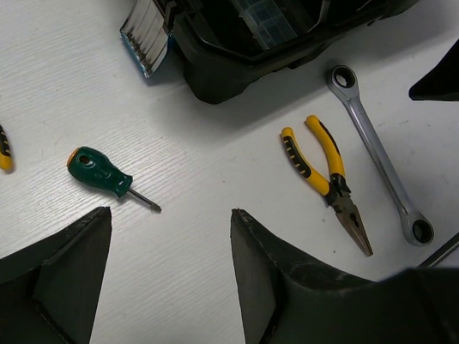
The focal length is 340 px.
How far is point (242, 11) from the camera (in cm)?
39.6
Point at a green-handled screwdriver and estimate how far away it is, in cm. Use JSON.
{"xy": [89, 165], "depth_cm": 30.4}
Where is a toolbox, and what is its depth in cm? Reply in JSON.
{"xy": [238, 25], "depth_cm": 39.8}
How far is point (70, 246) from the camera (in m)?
0.098
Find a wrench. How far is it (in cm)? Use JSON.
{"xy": [417, 230], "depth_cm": 38.6}
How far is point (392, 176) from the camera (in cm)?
39.6
